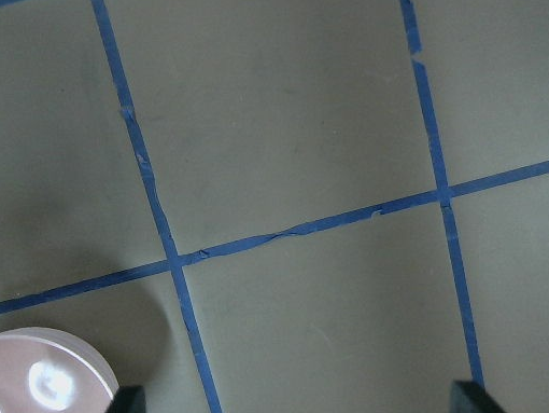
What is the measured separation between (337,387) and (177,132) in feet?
0.922

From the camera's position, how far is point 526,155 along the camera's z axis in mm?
460

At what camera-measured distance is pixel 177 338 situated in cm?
46.1

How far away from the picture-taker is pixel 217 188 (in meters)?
0.450

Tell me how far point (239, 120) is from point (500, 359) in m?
0.334

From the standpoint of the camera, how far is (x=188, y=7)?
0.434m

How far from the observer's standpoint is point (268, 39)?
44.0 cm

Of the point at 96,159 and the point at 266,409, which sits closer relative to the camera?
the point at 96,159

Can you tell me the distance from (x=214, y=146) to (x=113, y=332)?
0.197m

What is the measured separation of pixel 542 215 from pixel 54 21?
472mm

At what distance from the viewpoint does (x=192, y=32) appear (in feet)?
1.430

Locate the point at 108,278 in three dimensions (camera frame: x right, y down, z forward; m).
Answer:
(-0.153, 0.066, 0.452)

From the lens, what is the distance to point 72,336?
0.455 m

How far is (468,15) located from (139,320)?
1.330ft

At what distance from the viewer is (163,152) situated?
0.444 m

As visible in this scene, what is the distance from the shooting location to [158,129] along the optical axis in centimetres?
44.2

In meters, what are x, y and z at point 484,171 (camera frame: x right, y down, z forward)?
(0.192, -0.031, 0.460)

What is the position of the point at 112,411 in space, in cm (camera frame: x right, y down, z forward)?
(-4.2, 5.3, 12.7)

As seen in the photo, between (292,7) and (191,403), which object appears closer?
(292,7)

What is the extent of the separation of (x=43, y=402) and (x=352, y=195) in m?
0.347
